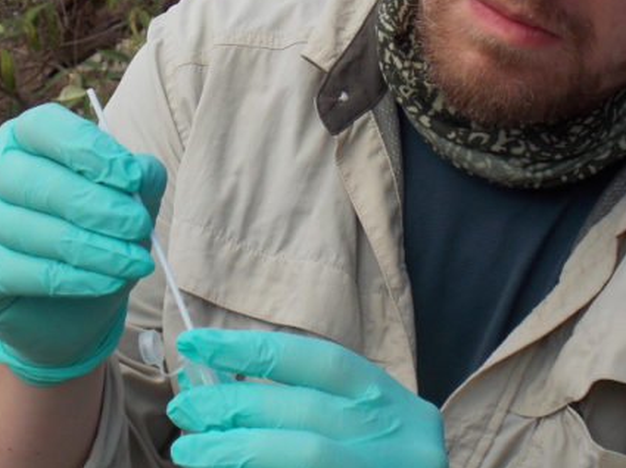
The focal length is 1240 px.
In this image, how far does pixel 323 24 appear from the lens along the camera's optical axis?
168cm

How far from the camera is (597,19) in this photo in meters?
1.51

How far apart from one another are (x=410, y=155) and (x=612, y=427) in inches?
17.6

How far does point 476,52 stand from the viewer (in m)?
1.51

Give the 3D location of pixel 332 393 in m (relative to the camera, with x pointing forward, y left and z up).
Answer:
(1.19, -0.02, -0.15)

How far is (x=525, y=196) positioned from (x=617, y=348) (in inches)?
10.4

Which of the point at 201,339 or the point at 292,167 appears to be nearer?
the point at 201,339

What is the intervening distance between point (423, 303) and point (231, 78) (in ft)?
1.29

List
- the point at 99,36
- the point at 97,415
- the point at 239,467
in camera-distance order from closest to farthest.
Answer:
the point at 239,467 < the point at 97,415 < the point at 99,36

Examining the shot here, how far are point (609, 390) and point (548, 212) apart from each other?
0.84 ft

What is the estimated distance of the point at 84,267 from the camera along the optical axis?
4.21ft

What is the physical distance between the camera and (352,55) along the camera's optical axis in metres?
1.66

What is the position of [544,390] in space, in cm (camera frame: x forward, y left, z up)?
(153, -29, -19)

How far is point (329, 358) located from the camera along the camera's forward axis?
3.86 feet

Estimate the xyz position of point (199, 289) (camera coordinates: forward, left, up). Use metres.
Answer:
(1.57, 0.14, -0.07)

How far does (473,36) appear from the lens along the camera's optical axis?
1.51m

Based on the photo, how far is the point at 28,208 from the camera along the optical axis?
4.40 feet

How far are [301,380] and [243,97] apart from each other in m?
0.58

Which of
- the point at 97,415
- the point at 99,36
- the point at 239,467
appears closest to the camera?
the point at 239,467

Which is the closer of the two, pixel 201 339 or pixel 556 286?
pixel 201 339

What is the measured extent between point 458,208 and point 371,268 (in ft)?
0.49

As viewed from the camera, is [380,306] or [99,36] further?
[99,36]

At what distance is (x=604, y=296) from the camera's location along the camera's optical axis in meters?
1.52
